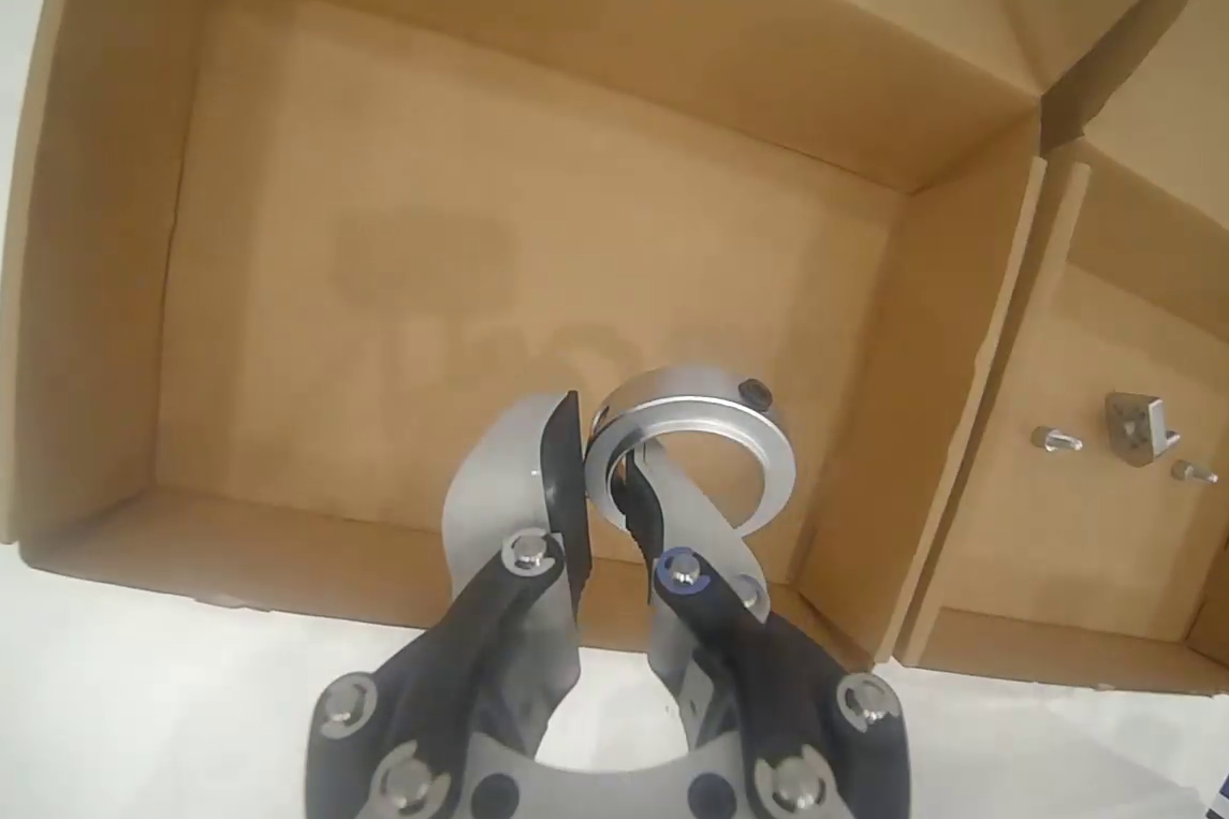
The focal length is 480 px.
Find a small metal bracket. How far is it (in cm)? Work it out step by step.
Location: (1137, 433)
Endpoints: (1121, 392), (1154, 460)
Size in the image = sqrt((1154 - 1121)^2 + (460 - 392)^2) = 76 px
True size: about 4.3 cm
Depth = focal length * true size / size in the image = 480 * 4.3 / 76 = 27.2 cm
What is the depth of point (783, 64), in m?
0.186
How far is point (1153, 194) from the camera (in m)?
0.201
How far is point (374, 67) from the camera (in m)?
0.198
